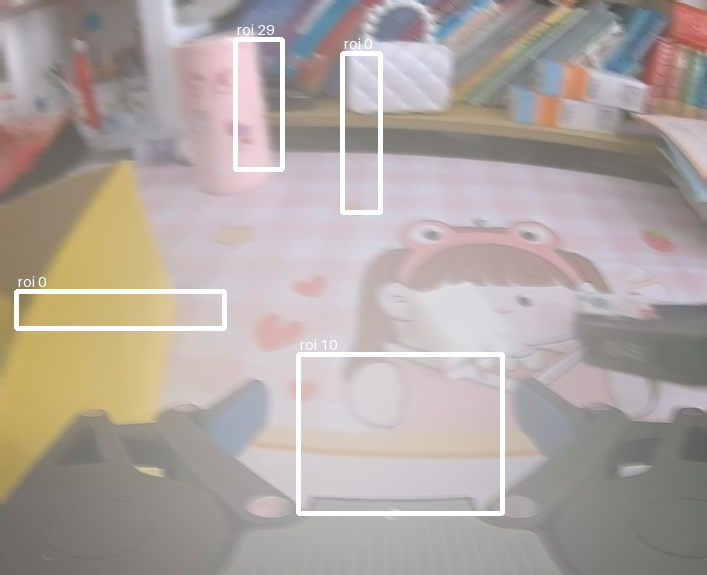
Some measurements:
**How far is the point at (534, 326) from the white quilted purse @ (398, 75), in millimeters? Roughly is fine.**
around 327 mm

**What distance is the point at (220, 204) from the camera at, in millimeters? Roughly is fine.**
around 404 mm

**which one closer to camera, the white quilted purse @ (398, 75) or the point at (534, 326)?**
the point at (534, 326)

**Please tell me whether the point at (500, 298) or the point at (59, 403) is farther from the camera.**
the point at (500, 298)

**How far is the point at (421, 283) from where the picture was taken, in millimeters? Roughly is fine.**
around 304 mm

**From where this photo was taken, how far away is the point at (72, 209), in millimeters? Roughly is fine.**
around 228 mm

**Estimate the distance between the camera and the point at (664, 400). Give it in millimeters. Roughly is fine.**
around 207 mm

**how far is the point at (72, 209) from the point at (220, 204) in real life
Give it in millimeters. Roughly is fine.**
around 186 mm

